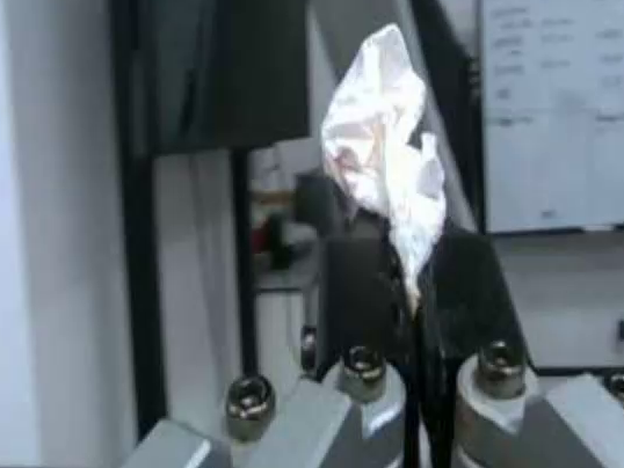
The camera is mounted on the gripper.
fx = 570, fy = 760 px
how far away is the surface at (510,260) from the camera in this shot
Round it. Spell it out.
nine feet
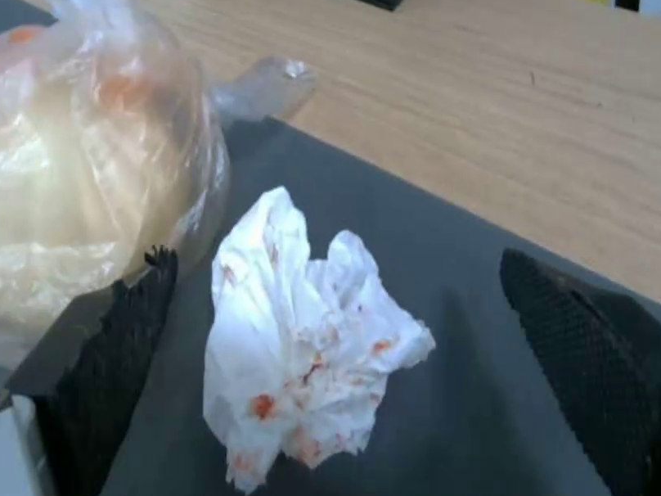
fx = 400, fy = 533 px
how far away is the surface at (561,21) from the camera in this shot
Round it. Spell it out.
one foot
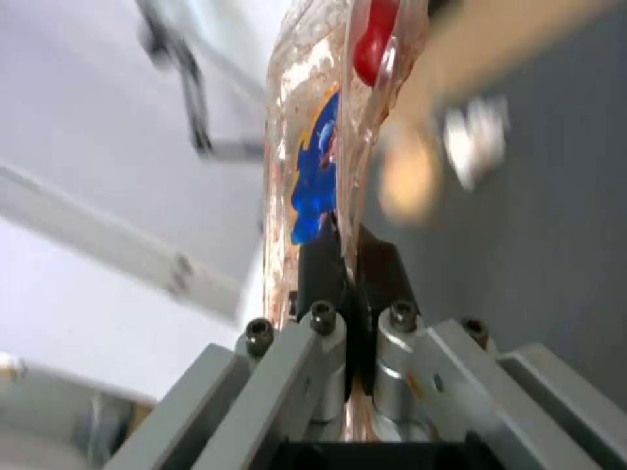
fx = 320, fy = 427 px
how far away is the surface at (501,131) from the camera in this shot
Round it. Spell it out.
one foot
